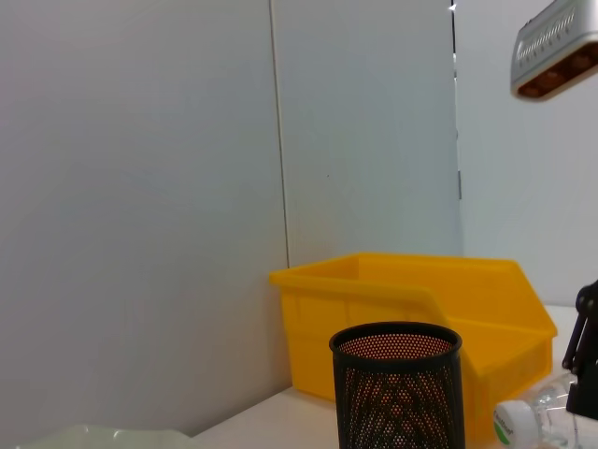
Let me know the depth of the point at (319, 280).
about 518 mm
Let me know the depth of the point at (252, 79).
about 562 mm
Let me know the depth of the point at (369, 127).
about 723 mm
Let me know the depth of the point at (89, 427).
about 399 mm
Let me know the depth of the point at (345, 425).
about 354 mm
Let me know the depth of the point at (264, 428).
about 492 mm
